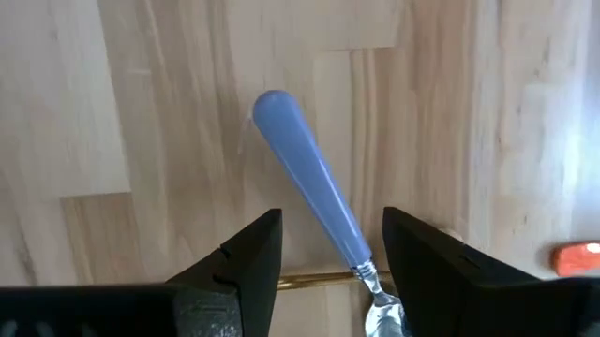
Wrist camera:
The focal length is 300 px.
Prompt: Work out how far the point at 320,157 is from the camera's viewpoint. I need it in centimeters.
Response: 13.9 centimeters

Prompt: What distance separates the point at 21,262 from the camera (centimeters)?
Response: 14.2 centimeters

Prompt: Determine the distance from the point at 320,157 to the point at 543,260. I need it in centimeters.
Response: 14.0 centimeters

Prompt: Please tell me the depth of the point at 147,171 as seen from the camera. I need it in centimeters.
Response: 14.0 centimeters

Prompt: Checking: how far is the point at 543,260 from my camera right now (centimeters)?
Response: 16.7 centimeters

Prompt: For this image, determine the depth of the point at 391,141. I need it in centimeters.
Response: 14.8 centimeters

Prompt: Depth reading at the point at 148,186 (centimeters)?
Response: 14.1 centimeters

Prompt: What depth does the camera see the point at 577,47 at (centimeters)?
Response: 14.8 centimeters

